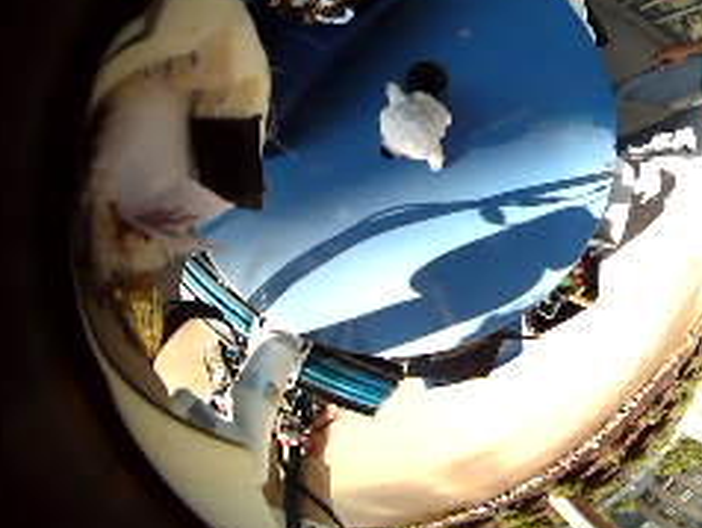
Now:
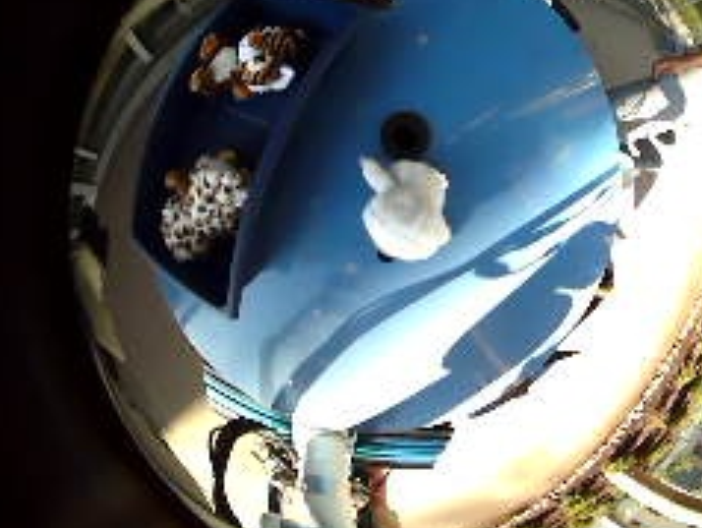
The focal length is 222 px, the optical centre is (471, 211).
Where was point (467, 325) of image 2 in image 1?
[444, 256]
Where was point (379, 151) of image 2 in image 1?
[402, 81]
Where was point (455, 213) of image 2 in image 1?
[452, 150]
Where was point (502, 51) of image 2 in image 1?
[523, 37]
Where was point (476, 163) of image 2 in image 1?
[481, 116]
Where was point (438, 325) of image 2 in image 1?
[417, 245]
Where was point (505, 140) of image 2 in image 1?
[510, 105]
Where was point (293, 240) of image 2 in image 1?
[318, 138]
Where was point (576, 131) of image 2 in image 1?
[577, 117]
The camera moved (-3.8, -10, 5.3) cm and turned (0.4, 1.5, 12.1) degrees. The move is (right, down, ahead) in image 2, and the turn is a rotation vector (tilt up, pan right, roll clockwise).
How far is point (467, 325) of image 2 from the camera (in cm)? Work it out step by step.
Match in image 1: (444, 256)
Lens distortion: too large to triangulate
Depth by eye ~ 35.3 cm
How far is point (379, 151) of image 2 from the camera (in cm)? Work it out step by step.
Match in image 1: (402, 81)
Lens distortion: too large to triangulate
Depth by eye ~ 29.2 cm
